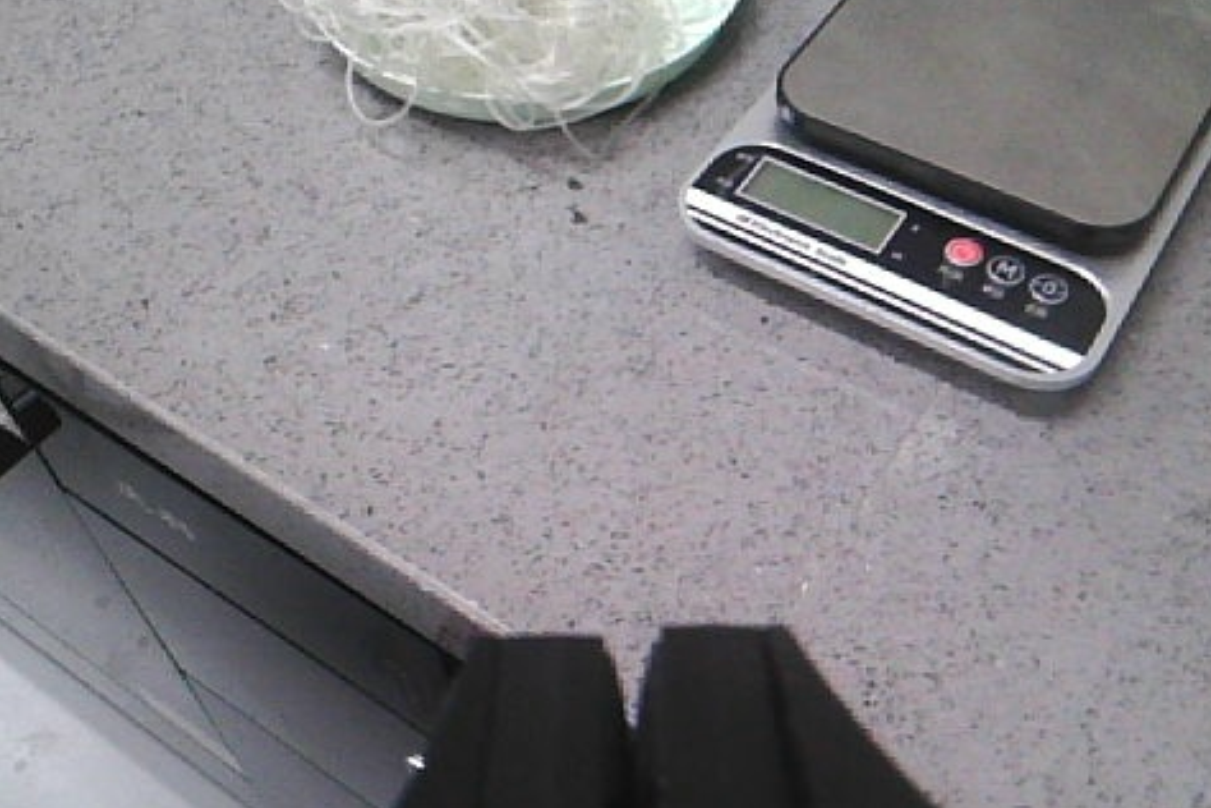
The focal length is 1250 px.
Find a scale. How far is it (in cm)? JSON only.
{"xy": [972, 164], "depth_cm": 42.0}
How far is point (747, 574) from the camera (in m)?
0.367
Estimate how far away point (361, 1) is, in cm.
45.9
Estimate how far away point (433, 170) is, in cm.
47.4
